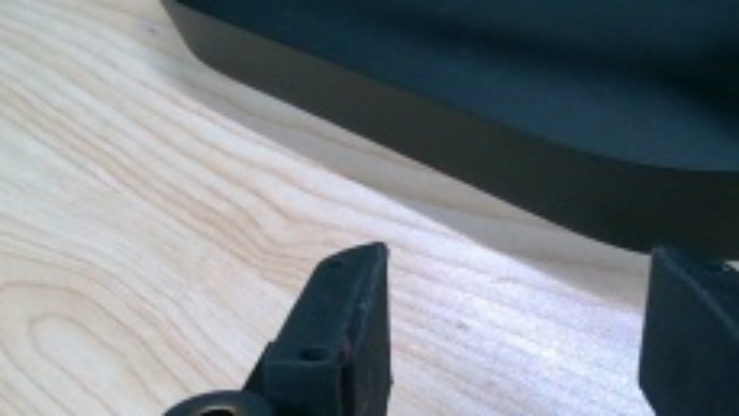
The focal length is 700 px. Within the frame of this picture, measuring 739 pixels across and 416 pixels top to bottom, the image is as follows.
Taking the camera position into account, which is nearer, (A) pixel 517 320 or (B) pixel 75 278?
(A) pixel 517 320

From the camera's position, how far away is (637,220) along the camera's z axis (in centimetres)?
15.1

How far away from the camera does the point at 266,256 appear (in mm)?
194

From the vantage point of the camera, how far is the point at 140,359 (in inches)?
7.23

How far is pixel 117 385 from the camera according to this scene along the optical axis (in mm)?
180

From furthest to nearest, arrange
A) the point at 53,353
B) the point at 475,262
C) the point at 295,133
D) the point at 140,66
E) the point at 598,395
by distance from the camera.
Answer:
the point at 140,66
the point at 295,133
the point at 53,353
the point at 475,262
the point at 598,395

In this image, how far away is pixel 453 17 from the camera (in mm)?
238

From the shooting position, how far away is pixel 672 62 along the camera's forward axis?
0.634 feet

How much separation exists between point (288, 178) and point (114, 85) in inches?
3.93

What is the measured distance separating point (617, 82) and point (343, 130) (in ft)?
0.27

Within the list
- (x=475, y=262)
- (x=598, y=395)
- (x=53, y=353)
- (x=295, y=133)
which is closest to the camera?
(x=598, y=395)

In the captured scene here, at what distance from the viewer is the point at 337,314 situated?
0.08 m

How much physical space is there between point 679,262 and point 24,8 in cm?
33.1

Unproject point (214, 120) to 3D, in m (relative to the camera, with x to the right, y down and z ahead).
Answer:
(-0.050, -0.028, 0.242)

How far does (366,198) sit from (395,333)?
46 millimetres

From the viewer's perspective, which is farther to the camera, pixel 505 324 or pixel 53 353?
pixel 53 353

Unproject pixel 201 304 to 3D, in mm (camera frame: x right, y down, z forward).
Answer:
(-43, 26, 190)

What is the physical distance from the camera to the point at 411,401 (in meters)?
0.15

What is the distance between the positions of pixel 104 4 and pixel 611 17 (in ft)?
0.70

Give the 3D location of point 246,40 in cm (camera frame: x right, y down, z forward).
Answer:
(-3.5, -4.9, 22.1)

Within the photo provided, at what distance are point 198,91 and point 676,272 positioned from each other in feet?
0.66

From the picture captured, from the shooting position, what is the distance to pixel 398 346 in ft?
0.53

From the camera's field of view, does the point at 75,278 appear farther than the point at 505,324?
Yes
